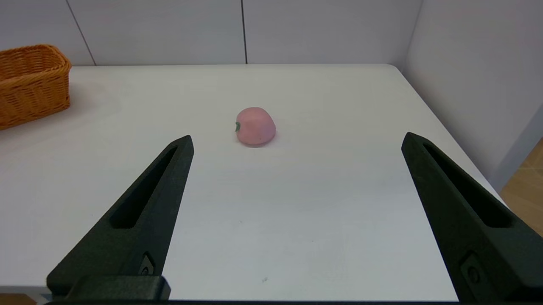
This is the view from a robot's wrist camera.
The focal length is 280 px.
<question>Does the width of the peach exceed 6 inches?
[A] No
[B] Yes</question>
<answer>A</answer>
<question>The basket at (32, 82) to the peach at (255, 126), how far?
[A] 33 inches
[B] 16 inches
[C] 23 inches
[D] 48 inches</question>
<answer>B</answer>
